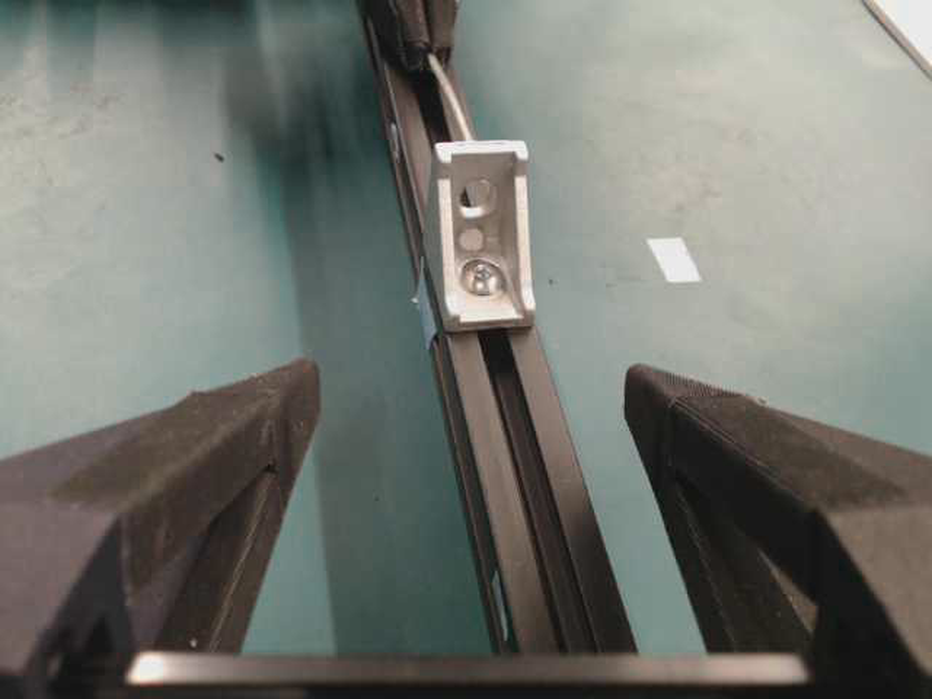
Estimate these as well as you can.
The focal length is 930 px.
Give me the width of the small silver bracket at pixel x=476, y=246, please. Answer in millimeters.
22 millimeters
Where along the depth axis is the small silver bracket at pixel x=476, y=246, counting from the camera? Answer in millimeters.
200 millimeters
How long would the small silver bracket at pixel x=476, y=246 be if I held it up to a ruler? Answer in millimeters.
37 millimeters
